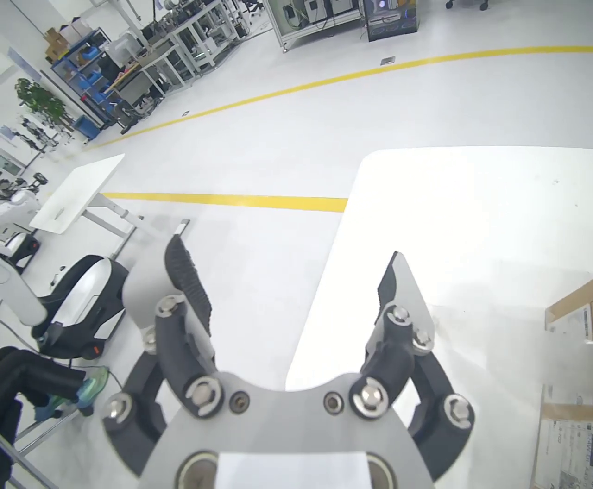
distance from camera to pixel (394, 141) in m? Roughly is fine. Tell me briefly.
Approximately 1.3 m.

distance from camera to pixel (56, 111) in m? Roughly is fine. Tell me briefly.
Approximately 4.1 m.

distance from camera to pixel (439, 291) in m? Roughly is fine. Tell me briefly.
Approximately 0.4 m.

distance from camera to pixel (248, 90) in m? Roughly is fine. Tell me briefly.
Approximately 2.6 m.

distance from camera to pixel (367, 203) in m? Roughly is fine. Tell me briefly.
Approximately 0.5 m.

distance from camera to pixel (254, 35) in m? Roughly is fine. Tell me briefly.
Approximately 3.7 m.

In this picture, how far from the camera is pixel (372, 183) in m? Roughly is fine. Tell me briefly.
That's 0.5 m.

